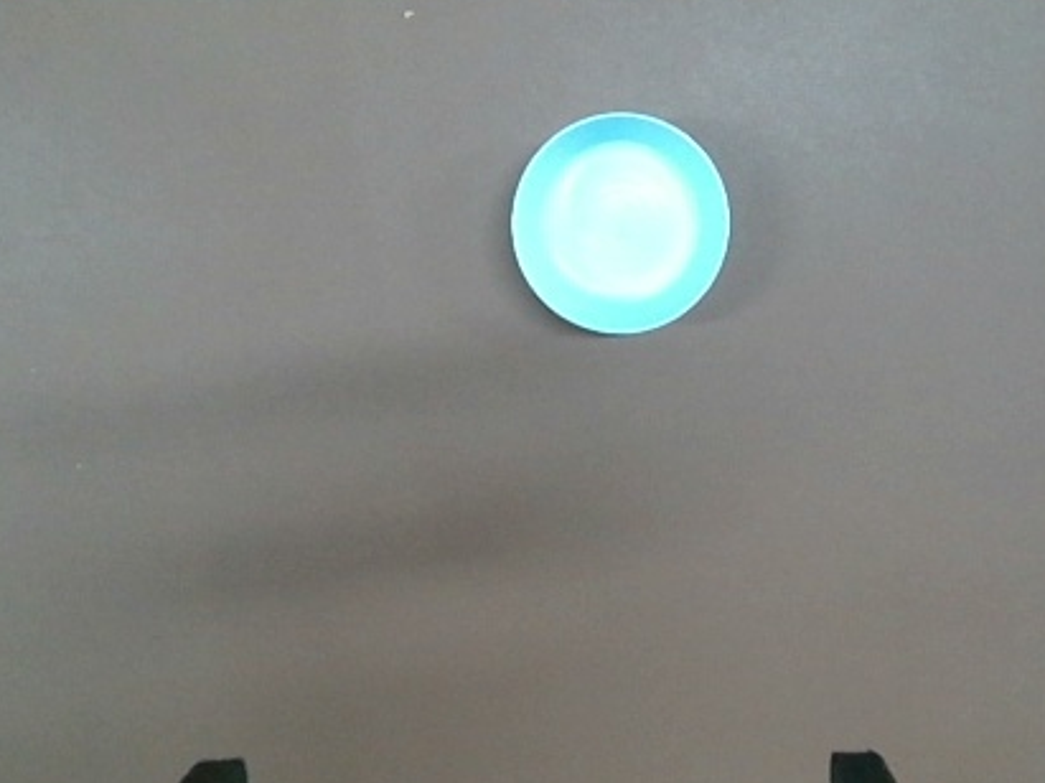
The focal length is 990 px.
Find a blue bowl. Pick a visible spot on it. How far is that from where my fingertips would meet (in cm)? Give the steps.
Where the fingertips would meet: pixel (541, 771), depth: about 16.4 cm
Blue bowl: pixel (621, 227), depth: about 58.0 cm
Ahead = object depth - fingertip depth = 58.0 - 16.4 = 41.6 cm
Right of the fingertips: about 2.0 cm
Down from the fingertips: about -16.9 cm
Straight-line distance = sqrt(ahead^2 + right^2 + down^2) = sqrt(41.6^2 + 2.0^2 + (-16.9)^2) = 44.9 cm
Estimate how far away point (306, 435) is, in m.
0.615
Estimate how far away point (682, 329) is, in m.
0.598
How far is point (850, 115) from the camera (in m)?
0.571
